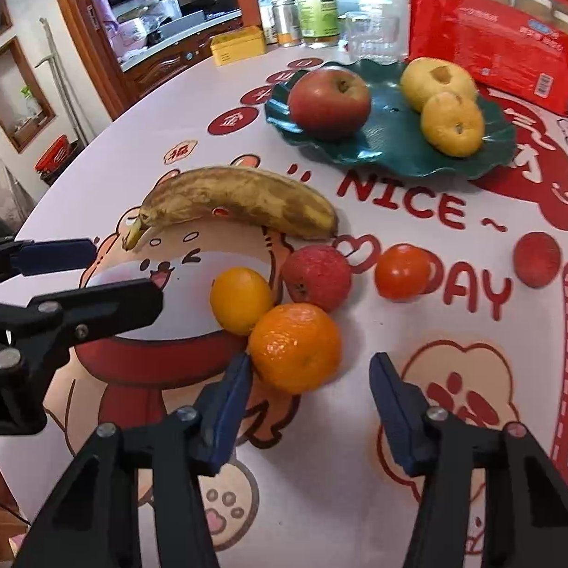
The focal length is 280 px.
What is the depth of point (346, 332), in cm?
14.3
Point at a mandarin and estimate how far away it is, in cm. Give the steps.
Pixel: (295, 347)
Endpoints: (254, 365), (339, 329)
Span in the image = √((339 − 254)² + (365 − 329)²) = 92 px
Real span ≈ 3.9 cm
Depth = focal length × real span / span in the image = 280 × 3.9 / 92 = 11.9 cm
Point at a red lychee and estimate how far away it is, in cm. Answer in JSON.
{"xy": [317, 277], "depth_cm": 12.8}
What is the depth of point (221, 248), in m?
0.177
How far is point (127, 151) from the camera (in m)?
0.274
